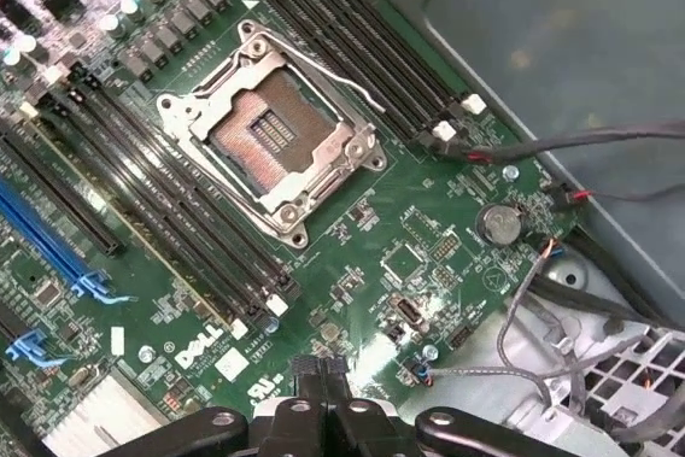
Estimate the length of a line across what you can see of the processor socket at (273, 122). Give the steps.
Real size ~ 8.4 cm
Edges: (218, 67), (338, 187)
Apparent size = sqrt((338 - 218)**2 + (187 - 67)**2) = 170 px
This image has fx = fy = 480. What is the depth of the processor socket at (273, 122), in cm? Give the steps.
Distance = focal length * real size / apparent size = 480 * 8.4 / 170 = 23.7 cm
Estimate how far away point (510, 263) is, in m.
0.245
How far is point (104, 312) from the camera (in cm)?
23.2
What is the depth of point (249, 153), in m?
0.236
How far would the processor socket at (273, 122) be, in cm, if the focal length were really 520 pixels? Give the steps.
Distance = focal length * real size / apparent size = 520 * 8.4 / 170 = 25.7 cm
